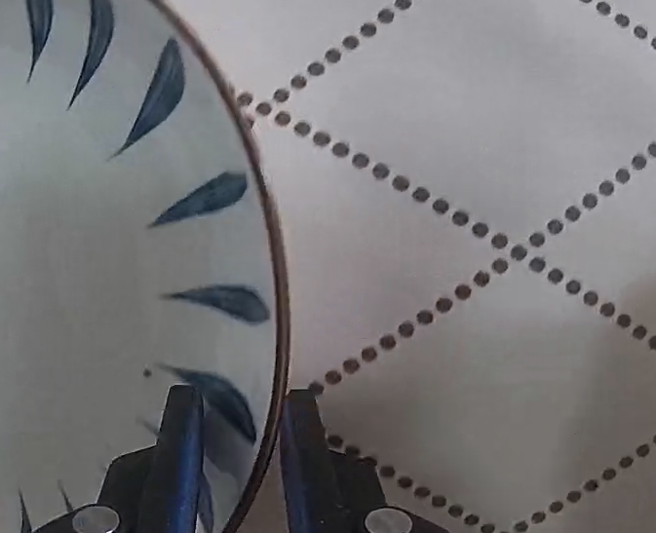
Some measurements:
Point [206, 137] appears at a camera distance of 0.11 m.
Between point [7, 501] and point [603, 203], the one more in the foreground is point [603, 203].
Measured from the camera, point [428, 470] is 0.13 m away.
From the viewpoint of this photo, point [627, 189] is 0.12 m away.
